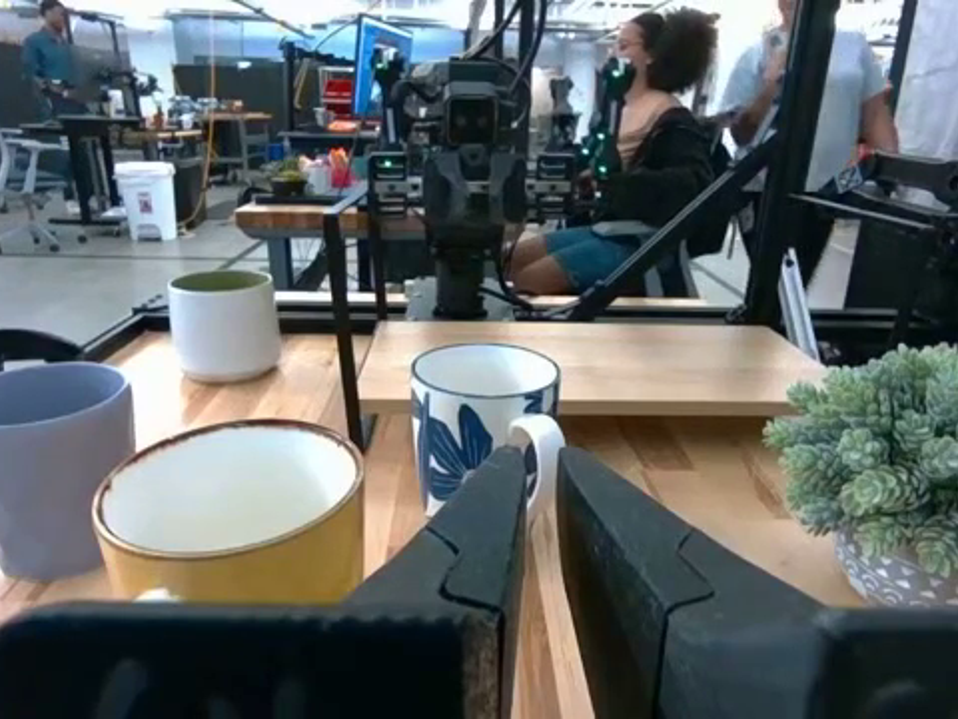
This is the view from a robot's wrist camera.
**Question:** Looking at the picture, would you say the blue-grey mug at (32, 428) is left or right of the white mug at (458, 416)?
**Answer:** Left.

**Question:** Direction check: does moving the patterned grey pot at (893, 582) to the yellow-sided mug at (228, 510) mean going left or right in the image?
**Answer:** Left.

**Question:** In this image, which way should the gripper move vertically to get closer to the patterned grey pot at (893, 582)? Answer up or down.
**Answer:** Down.

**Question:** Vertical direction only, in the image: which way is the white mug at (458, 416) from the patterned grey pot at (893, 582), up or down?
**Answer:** Up.

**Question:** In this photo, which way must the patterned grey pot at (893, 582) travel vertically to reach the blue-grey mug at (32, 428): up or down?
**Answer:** Up.

